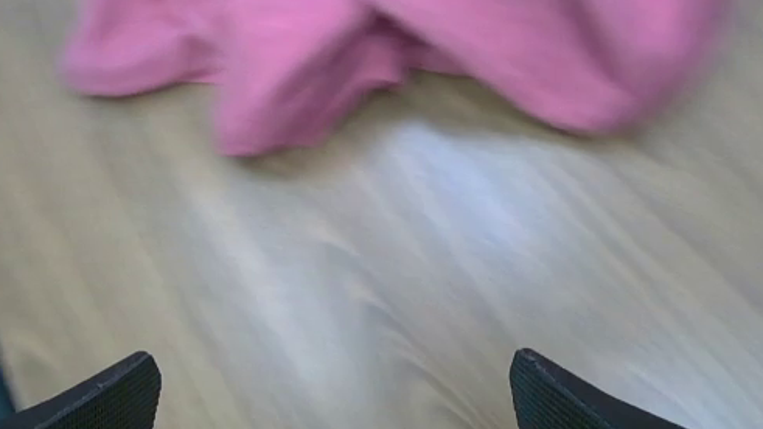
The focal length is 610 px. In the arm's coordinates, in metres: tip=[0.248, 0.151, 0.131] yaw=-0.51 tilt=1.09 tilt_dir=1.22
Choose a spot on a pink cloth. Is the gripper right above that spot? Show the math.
Pink cloth: pixel (580, 10)
Spot straight below the gripper: (423, 382)
Error right in the image ≈ 0.071 m
Error up in the image ≈ 0.127 m
Image right, in the arm's axes = (cos(yaw), sin(yaw)) = (cos(-0.51), sin(-0.51)) = (0.873, -0.488)
Image up, in the arm's axes = (-sin(yaw), cos(yaw)) = (0.488, 0.873)
Move = error right × image right + error up × image up = 0.071 × (0.873, -0.488) + 0.127 × (0.488, 0.873) = (0.124, 0.076) m
New position = tip + move = (0.248, 0.151) + (0.124, 0.076) = (0.372, 0.227) m
Distance to move = √(0.124² + 0.076²) = 0.145 m
Lined up (within 0.02 m)? 0.145 ≥ 0.02, so no
